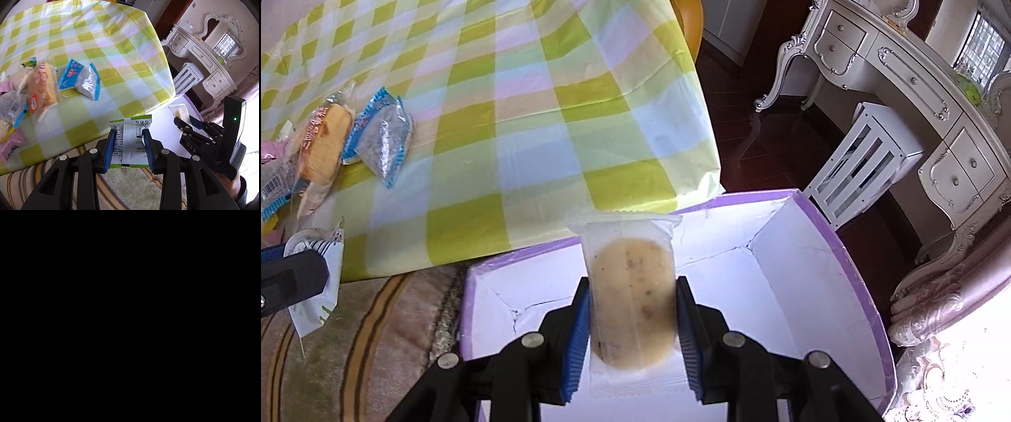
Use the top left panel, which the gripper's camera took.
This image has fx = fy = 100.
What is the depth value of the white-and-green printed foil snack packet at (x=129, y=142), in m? Depth: 0.106 metres.
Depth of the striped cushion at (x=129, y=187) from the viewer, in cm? Looks like 9.9 centimetres.
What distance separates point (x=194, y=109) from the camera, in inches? The camera is 15.0 inches from point (x=194, y=109).
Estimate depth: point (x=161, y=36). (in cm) About 126.8 centimetres from the camera.
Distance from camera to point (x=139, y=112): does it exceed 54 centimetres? no
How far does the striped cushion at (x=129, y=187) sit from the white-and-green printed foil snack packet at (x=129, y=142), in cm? Somewhere around 6.4 centimetres.
